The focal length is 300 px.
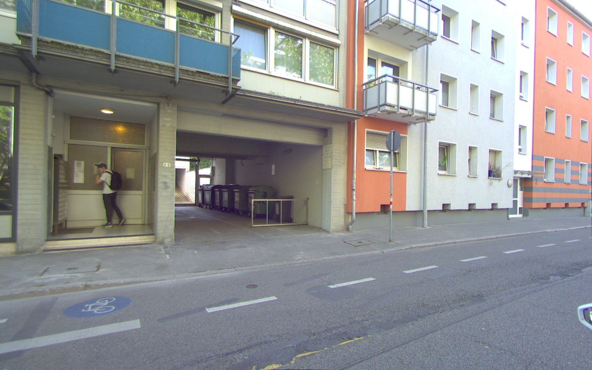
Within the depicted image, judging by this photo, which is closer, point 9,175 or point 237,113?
point 9,175

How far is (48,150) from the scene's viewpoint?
22.1 feet

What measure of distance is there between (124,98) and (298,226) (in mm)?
6329

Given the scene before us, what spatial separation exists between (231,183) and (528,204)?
16720 millimetres

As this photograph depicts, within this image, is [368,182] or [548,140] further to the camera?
[548,140]

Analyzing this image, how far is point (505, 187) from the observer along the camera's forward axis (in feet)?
50.7

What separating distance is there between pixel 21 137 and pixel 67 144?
97.4 inches

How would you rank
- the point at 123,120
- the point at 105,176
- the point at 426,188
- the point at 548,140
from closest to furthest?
the point at 105,176 → the point at 123,120 → the point at 426,188 → the point at 548,140

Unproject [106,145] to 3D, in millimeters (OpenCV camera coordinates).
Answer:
(-5653, -1191, 8949)

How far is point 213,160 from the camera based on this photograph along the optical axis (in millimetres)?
21089

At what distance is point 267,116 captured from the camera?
8.92 m

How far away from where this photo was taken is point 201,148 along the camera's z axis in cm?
1296

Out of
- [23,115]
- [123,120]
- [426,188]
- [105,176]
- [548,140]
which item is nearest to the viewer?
[23,115]

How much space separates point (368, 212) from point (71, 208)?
9.24 metres

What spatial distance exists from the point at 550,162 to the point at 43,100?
77.4ft

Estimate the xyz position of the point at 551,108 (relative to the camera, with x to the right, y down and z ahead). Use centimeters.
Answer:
(1503, -451, 1803)

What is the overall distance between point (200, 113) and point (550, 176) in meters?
20.2

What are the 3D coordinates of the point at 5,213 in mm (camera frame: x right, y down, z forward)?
(-5904, 512, 6113)

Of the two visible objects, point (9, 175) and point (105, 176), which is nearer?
point (9, 175)

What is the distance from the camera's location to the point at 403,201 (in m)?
11.6

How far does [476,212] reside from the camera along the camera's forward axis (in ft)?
47.4

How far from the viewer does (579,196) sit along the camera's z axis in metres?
20.3

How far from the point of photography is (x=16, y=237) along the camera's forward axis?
6091 millimetres
